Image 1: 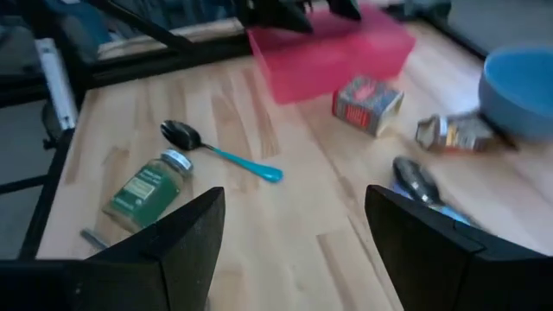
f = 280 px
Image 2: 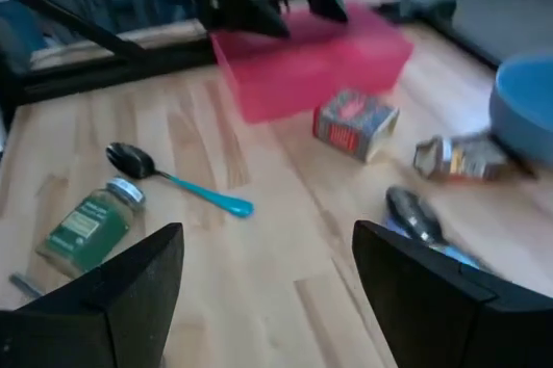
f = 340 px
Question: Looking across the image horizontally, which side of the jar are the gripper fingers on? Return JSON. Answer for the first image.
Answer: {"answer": "right"}

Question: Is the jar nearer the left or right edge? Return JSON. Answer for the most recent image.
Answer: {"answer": "left"}

